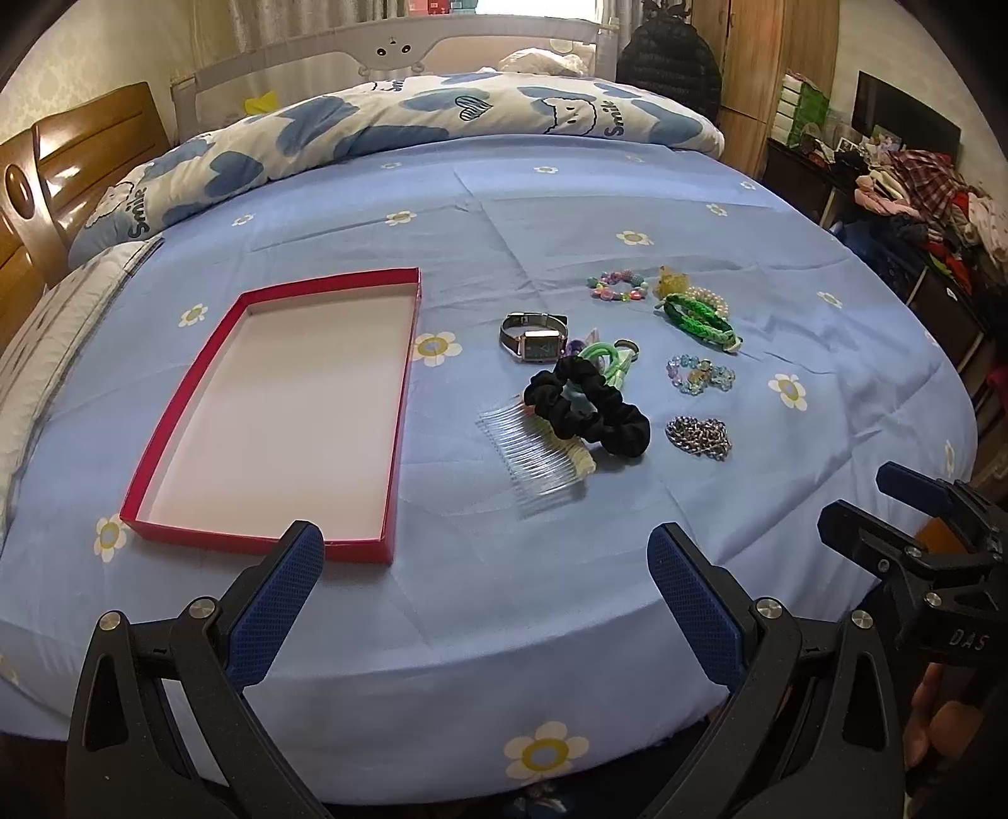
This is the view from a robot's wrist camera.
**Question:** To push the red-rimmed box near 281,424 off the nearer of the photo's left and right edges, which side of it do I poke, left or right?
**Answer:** right

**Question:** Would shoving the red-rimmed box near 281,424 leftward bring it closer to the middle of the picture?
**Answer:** no

